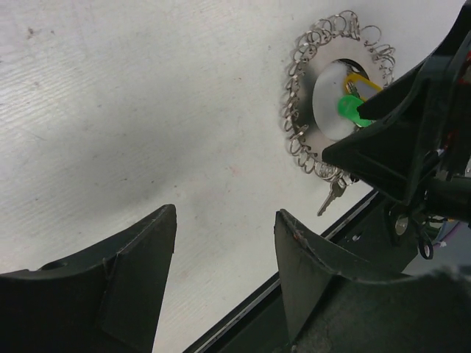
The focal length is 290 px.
Relative to the gripper, the silver key is on the right.
The sideways correction needed to align the end effector with the green tag is 126 millimeters to the right.
In camera coordinates, the silver key has a depth of 332 millimeters.
Measured from the camera, the green tag is 309 millimeters away.
